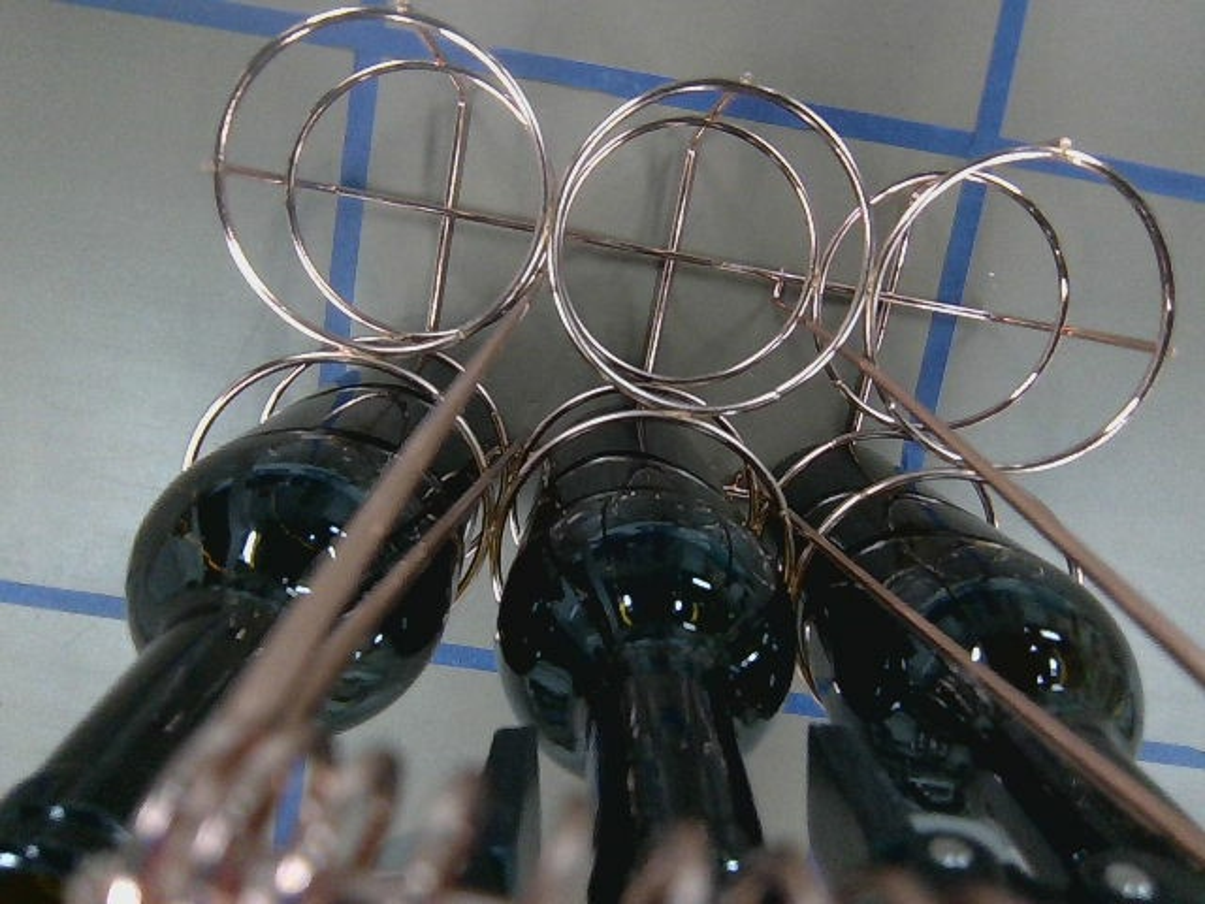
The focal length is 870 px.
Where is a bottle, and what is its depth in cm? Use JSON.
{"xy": [646, 639], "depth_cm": 17.5}
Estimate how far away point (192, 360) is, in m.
0.344
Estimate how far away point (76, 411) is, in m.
0.347
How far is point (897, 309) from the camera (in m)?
0.347
